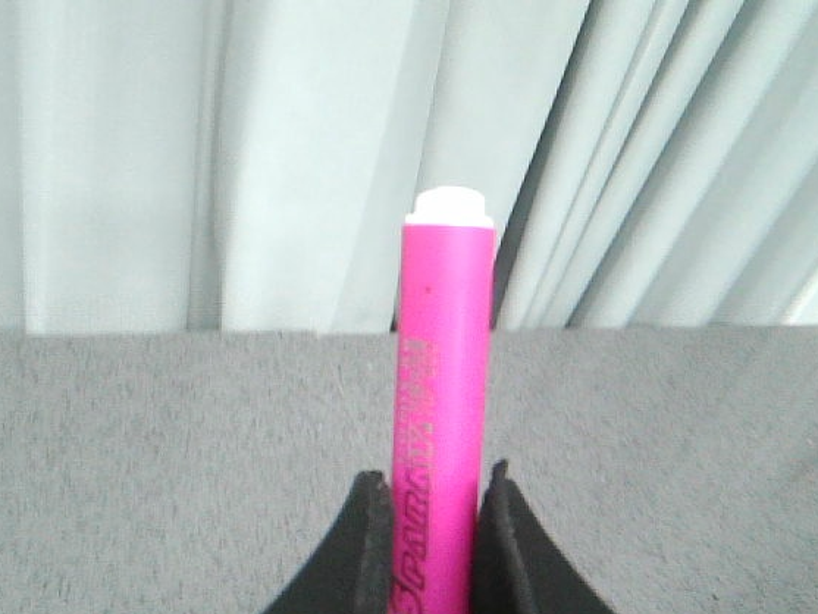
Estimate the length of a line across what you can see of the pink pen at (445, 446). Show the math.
True size ~ 1.3 cm
Edges: (393, 444), (480, 449)
Size in pixels = sqrt((480 - 393)**2 + (449 - 444)**2) = 87 px
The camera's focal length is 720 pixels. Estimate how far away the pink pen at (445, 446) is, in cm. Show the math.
Distance = focal length * true size / size in pixels = 720 * 1.3 / 87 = 10.8 cm
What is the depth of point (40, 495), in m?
0.351
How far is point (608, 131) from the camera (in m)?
0.538
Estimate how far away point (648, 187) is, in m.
0.624
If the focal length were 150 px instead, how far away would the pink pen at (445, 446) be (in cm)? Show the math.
Distance = focal length * true size / size in pixels = 150 * 1.3 / 87 = 2.2 cm
